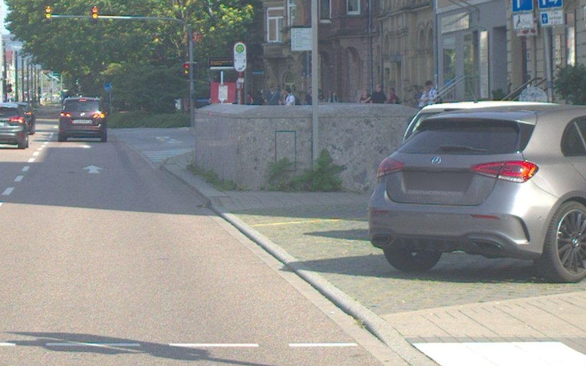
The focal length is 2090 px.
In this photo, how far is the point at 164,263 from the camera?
18947 mm

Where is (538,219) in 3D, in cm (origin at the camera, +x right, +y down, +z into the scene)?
(190, 28, 1633)

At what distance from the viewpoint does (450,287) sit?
1643cm

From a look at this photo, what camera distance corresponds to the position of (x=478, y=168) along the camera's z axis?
1666 centimetres

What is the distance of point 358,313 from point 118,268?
4.16 m

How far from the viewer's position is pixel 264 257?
19.9 m

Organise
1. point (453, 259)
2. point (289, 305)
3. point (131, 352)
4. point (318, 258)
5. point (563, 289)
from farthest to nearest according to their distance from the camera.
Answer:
point (318, 258) → point (453, 259) → point (563, 289) → point (289, 305) → point (131, 352)

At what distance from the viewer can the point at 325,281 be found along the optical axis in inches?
682

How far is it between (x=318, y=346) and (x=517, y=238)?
4109 mm

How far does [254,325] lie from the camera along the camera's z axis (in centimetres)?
1385

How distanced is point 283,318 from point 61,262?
5196 millimetres

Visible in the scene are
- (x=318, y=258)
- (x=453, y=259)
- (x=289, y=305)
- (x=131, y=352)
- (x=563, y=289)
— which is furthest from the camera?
(x=318, y=258)

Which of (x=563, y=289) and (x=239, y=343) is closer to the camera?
(x=239, y=343)

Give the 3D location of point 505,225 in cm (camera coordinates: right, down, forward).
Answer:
(165, 32, 1637)

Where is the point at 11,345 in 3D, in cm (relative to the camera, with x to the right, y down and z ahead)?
(-168, 97, 1249)

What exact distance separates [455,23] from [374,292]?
6377 centimetres

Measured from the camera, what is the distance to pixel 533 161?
53.6 feet

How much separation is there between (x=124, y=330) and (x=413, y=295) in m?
3.08

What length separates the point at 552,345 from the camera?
12.8 metres

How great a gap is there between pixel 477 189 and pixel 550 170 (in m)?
0.59

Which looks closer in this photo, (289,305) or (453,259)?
(289,305)

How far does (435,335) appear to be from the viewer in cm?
1295
